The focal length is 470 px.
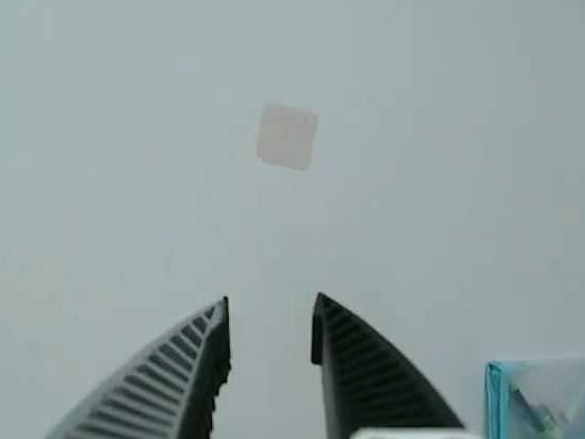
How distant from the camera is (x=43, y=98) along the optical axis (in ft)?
1.200

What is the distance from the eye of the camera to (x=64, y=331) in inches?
15.39

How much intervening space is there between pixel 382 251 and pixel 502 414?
0.809ft

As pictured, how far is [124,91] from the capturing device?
0.388 meters

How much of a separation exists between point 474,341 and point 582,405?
0.185 meters

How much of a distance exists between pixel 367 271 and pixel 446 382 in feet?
0.567

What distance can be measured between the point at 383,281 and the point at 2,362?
0.359 m

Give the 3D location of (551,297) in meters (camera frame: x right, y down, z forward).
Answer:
(0.319, 0.096, 0.594)

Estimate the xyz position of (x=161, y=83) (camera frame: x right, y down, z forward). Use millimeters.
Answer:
(-111, -115, 398)

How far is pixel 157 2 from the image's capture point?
0.388m

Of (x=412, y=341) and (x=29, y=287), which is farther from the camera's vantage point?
(x=412, y=341)

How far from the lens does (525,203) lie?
563mm

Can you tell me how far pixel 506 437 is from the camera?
1.816ft

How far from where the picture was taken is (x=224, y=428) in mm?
455

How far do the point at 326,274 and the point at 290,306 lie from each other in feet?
0.160

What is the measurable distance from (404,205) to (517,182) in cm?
15.2

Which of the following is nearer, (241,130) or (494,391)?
(241,130)

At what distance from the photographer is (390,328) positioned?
0.511 m

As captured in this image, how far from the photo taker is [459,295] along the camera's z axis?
1.777 feet

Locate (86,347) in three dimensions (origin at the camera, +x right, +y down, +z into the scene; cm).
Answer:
(-17.7, 11.0, 39.9)

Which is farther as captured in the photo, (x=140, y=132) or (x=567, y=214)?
(x=567, y=214)
